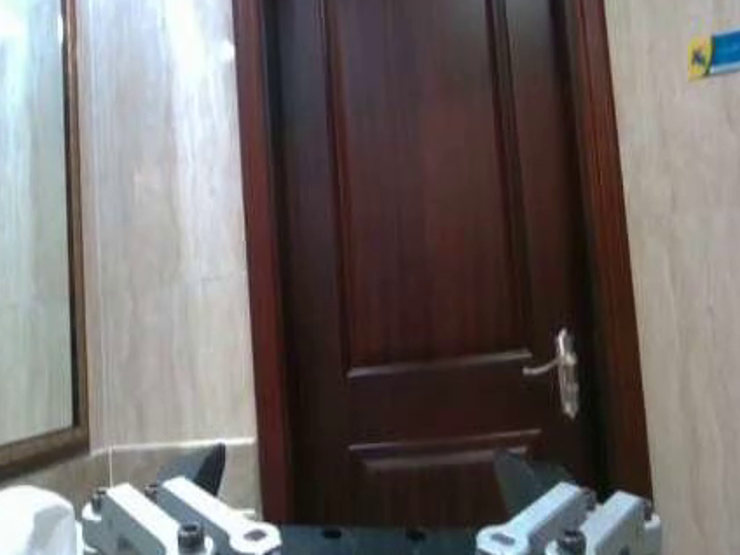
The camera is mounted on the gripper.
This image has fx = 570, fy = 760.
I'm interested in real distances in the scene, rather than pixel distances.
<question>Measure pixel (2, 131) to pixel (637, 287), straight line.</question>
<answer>152cm</answer>
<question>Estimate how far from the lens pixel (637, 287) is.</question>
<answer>121cm</answer>
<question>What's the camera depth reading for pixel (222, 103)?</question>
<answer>133cm</answer>
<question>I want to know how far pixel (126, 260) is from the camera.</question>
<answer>133cm</answer>
